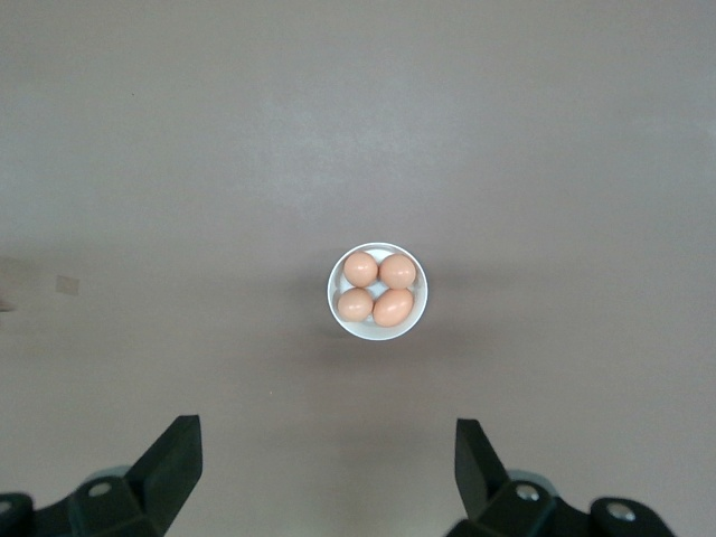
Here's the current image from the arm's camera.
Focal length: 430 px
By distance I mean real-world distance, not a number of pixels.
Now find how far pixel (483, 436) is from pixel (421, 137).
=> 45.9 cm
depth of the bowl located at (379, 291)
=> 53.7 cm
Pixel (446, 262) or pixel (483, 436): which one is farther away from the camera?
=> pixel (446, 262)
How far does the camera sit from pixel (441, 329)?
=> 57.1 cm
